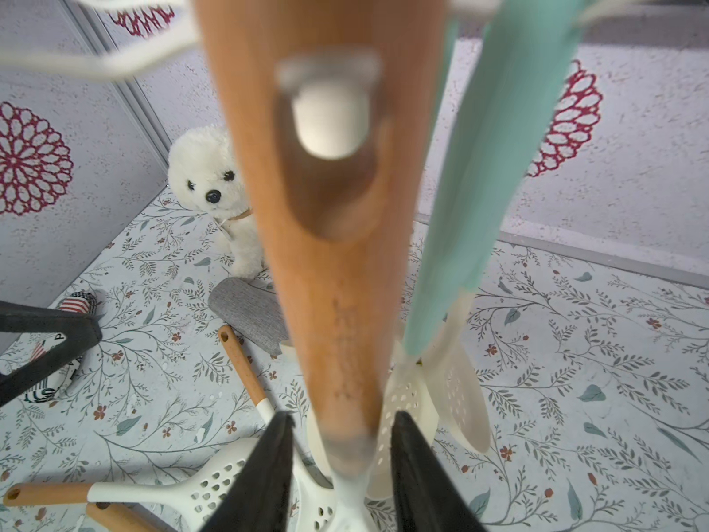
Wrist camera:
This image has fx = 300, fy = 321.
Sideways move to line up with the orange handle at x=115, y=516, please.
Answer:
256 millimeters left
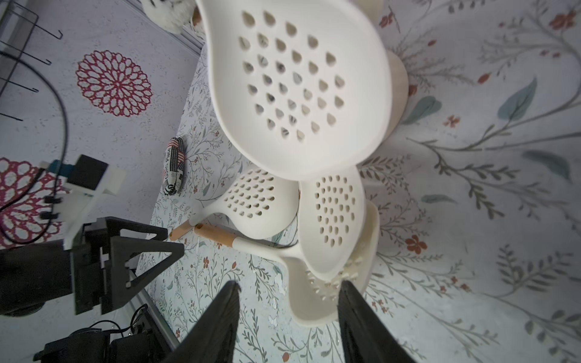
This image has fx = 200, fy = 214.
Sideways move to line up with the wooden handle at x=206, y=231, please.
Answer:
146 millimeters left
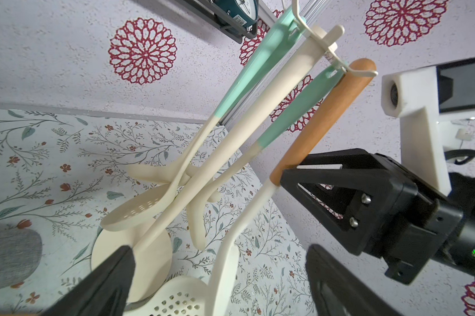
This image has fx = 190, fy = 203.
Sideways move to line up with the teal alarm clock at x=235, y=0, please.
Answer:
22 millimeters right
